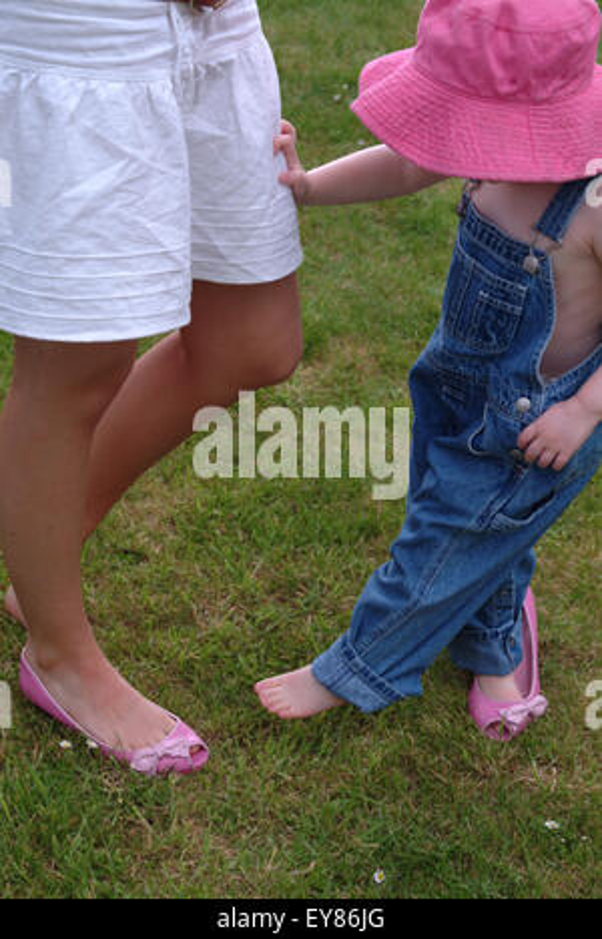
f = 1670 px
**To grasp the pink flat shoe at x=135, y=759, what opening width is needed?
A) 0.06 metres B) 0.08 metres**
B

